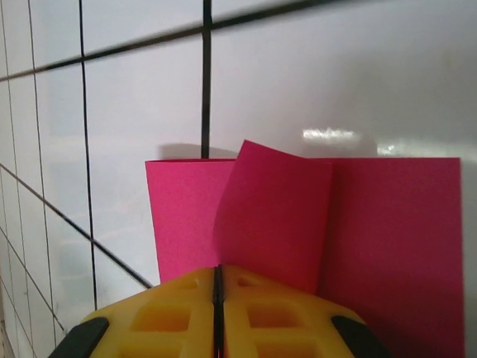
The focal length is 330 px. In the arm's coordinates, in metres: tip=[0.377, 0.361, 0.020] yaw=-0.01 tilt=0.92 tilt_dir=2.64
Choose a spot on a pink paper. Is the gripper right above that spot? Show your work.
Pink paper: at (270, 223)
Spot straight below the gripper: (236, 276)
Offset right in the picture ≈ 0.019 m
Offset up in the picture ≈ 0.021 m
Picture right, in the arm's axes = (cos(yaw), sin(yaw)) = (cos(-0.01), sin(-0.01)) = (1.000, -0.010)
Picture up, in the arm's axes = (-sin(yaw), cos(yaw)) = (0.010, 1.000)
Move = offset right · picture right + offset up · picture up = 0.019 · (1.000, -0.010) + 0.021 · (0.010, 1.000) = (0.019, 0.021) m
Target = tip + move = (0.377, 0.361) + (0.019, 0.021) = (0.396, 0.382) m
Distance to move = √(0.019² + 0.021²) = 0.028 m
Lined up (within 0.02 m)? 0.028 ≥ 0.02, so no
